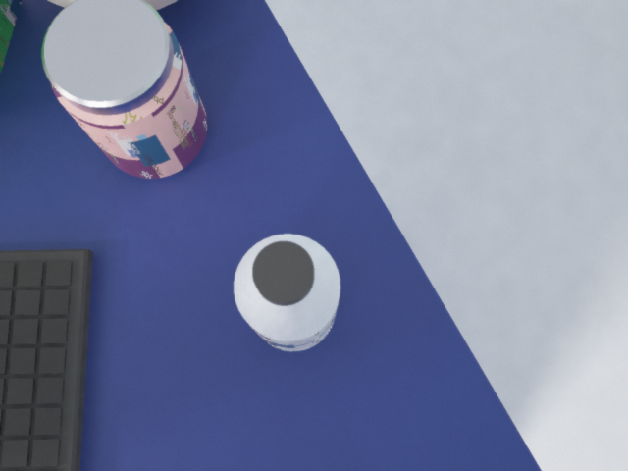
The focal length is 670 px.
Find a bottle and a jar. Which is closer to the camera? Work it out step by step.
Bottle: at (287, 291), depth ≈ 31.6 cm
Jar: at (126, 84), depth ≈ 36.3 cm
Comparison: 31.6 < 36.3
Answer: bottle
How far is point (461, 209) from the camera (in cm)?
115.0
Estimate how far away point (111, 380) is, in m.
0.44
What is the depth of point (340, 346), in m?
0.45
